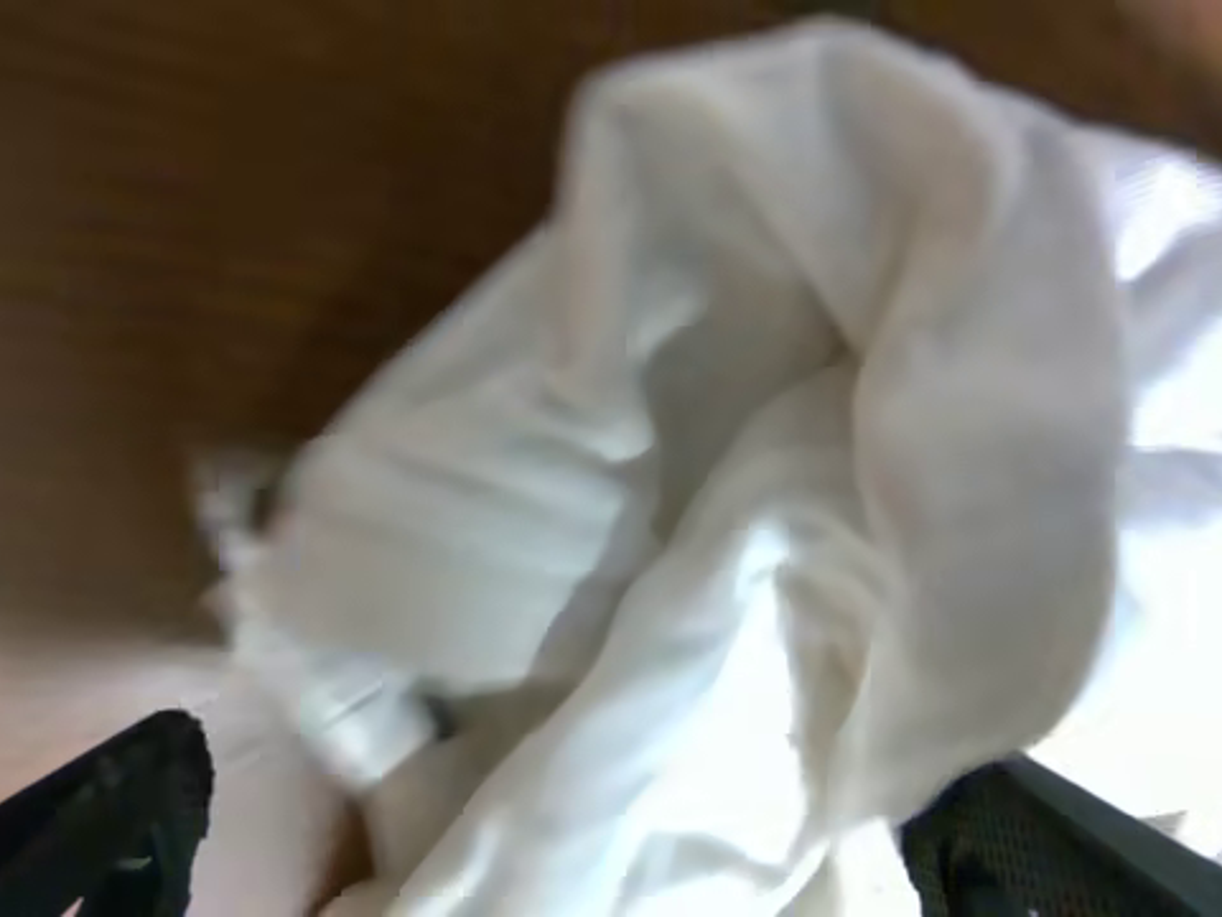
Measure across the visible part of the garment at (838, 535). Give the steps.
True size ≈ 7.2 cm
Opposite edges: (566, 144), (992, 757)
Size in pixels = √((992 − 566)² + (757 − 144)²) = 746 px
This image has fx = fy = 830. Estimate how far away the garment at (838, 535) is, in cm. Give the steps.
Distance from the camera = focal length × true size ÷ size in pixels = 830 × 7.2 ÷ 746 = 8.0 cm
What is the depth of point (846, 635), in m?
0.10
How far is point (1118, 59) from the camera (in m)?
0.11
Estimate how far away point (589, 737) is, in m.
0.09
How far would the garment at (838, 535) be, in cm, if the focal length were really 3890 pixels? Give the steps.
Distance from the camera = focal length × true size ÷ size in pixels = 3890 × 7.2 ÷ 746 = 37.5 cm
